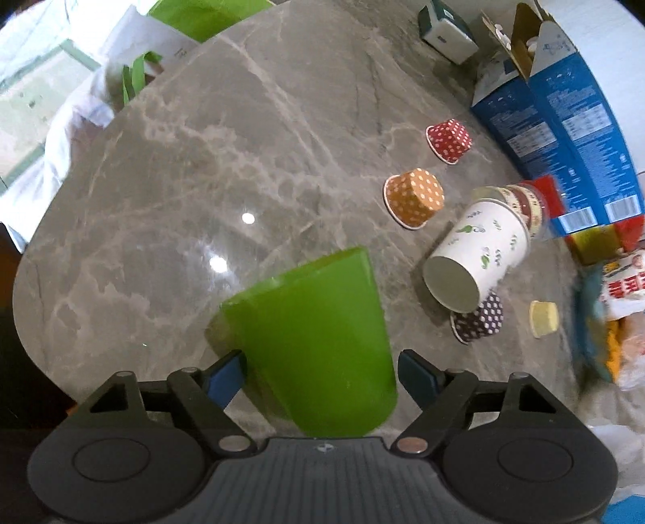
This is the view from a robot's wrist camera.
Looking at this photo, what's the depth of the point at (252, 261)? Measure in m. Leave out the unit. 0.172
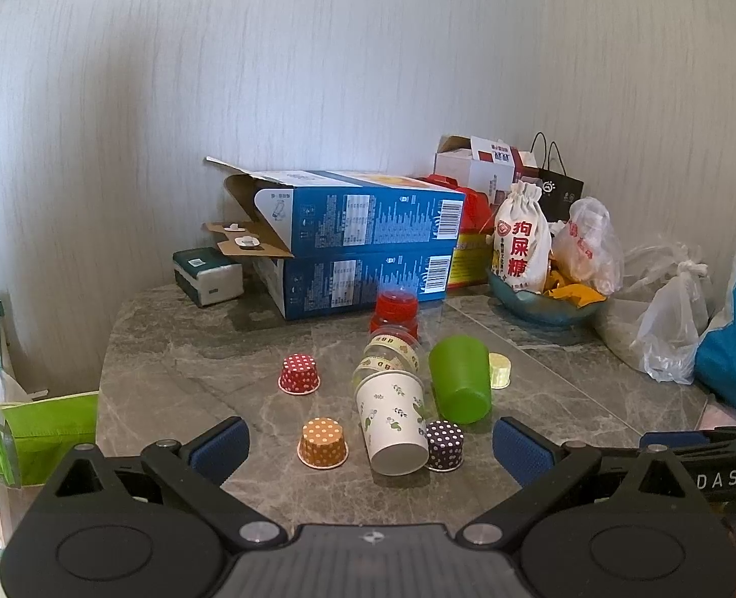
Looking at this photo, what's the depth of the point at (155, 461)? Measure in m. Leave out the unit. 0.074
